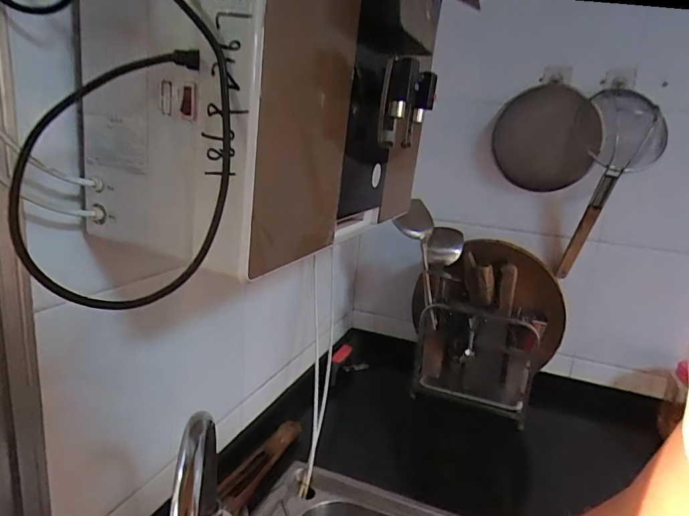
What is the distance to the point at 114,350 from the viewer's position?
2.515 ft

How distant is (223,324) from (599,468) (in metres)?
1.00

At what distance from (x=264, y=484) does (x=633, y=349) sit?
879mm

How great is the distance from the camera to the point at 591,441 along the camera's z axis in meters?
1.18

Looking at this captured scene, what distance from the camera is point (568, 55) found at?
1.02 m

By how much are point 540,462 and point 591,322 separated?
0.39 meters

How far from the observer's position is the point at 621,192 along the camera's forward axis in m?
0.98

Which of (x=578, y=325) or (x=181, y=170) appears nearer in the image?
(x=181, y=170)

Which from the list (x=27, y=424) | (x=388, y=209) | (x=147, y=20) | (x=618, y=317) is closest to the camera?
(x=147, y=20)

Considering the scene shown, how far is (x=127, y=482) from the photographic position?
0.61m

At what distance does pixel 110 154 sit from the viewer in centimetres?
44.6

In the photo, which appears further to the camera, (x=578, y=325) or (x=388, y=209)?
(x=578, y=325)

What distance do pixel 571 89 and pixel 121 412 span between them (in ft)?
3.63

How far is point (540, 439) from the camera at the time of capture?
3.942ft

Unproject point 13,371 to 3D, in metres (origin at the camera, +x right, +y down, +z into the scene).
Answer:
(-0.332, 0.114, 0.470)

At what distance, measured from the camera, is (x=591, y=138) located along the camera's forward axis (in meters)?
1.02

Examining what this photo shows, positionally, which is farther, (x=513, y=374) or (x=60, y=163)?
(x=513, y=374)

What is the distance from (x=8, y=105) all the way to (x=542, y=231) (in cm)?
101.8

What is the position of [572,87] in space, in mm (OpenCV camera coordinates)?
(491, -366, 1007)

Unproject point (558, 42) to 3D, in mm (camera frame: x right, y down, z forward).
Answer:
(516, -520, 1128)

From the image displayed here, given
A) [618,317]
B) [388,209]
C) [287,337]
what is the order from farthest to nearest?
[618,317] > [287,337] > [388,209]

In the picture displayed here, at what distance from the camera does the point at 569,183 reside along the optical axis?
1055 mm

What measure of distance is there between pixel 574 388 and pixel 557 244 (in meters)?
0.36
